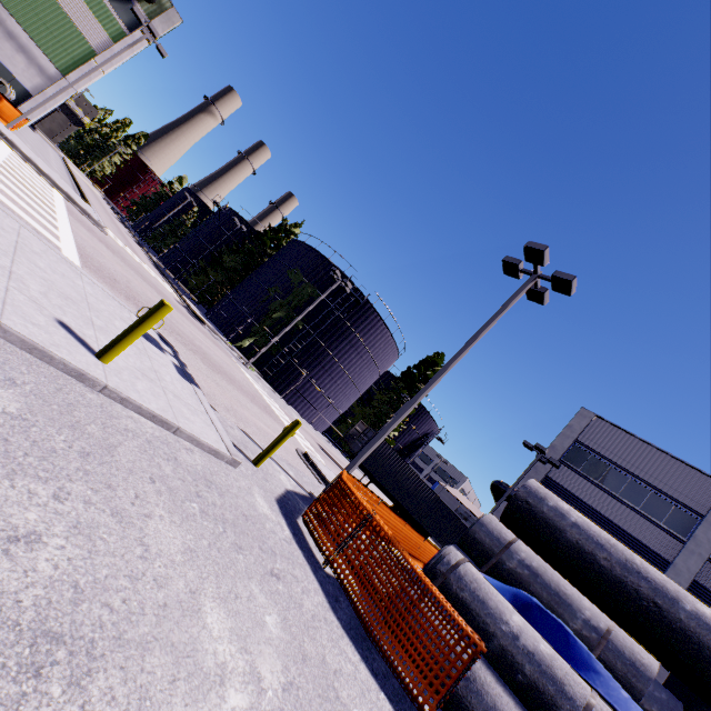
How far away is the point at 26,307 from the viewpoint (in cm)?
441

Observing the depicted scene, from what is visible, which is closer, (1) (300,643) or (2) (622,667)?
(1) (300,643)

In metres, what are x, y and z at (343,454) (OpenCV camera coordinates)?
(-1.39, 11.83, 42.31)

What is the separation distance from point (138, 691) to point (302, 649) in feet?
7.13

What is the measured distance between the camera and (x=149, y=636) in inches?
95.1

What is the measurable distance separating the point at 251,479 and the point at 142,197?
266 feet

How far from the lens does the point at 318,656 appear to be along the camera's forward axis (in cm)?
391

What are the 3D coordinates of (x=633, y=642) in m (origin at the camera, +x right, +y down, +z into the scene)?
(7.82, 8.07, 9.99)

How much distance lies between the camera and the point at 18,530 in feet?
7.37

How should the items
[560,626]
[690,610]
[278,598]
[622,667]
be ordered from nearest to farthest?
[278,598]
[690,610]
[560,626]
[622,667]

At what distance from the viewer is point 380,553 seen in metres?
6.00

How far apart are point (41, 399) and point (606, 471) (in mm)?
28003

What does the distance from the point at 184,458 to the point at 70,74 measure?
35439 mm

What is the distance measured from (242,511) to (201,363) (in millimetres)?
8976

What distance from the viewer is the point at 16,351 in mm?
3771

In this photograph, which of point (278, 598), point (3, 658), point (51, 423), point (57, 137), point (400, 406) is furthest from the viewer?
point (57, 137)

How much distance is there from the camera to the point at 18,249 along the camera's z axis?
19.1ft

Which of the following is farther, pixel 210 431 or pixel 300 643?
pixel 210 431

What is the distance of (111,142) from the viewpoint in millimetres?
79812

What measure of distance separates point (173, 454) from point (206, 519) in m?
1.14

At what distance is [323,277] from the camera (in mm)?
33781

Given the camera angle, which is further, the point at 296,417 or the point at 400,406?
the point at 400,406

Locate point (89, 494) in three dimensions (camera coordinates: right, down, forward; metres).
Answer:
(-2.24, 1.18, 3.00)
